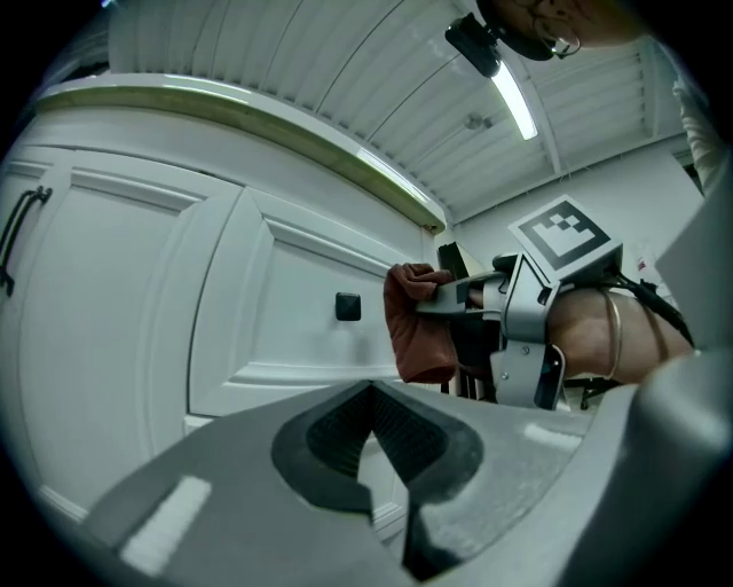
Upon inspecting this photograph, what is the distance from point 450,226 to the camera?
260.0cm

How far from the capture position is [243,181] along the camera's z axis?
149mm

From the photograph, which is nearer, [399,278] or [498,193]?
[399,278]

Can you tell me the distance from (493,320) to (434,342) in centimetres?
6.2

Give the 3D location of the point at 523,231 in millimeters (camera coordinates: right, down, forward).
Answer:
(121, -49, 103)

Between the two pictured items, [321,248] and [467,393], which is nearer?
[321,248]

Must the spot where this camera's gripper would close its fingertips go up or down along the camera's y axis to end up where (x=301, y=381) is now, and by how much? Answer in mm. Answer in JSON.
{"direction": "down", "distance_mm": 33}

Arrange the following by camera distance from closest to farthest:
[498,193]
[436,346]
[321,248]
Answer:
[436,346]
[321,248]
[498,193]

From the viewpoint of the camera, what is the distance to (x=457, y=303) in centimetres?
14.5

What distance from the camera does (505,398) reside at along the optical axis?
0.091 metres

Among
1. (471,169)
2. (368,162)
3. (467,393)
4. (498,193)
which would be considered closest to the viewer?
(368,162)

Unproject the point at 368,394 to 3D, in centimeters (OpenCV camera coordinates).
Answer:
(0.0, 6.3, 9.9)

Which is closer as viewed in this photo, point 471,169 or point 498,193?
point 471,169

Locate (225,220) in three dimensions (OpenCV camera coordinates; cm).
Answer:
(-14.0, -7.2, 13.4)

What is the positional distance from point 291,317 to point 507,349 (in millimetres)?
189

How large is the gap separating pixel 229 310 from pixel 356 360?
0.146 meters

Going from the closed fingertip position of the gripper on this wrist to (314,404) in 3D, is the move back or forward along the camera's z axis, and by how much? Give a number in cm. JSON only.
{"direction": "back", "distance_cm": 3.5}

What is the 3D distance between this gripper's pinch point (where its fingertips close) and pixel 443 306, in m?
0.090

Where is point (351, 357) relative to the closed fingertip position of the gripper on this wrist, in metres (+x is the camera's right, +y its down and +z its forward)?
(-0.028, 0.021, 0.086)

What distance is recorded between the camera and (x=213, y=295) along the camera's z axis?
0.121 meters

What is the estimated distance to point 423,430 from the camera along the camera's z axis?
6.2 centimetres

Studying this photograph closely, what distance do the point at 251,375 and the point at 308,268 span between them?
0.400 feet

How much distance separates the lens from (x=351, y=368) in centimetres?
19.2

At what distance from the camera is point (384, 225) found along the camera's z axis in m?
0.271

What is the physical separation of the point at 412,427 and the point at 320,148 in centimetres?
31.0

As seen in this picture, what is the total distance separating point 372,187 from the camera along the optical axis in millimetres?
260

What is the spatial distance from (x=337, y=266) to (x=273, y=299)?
3.37 inches
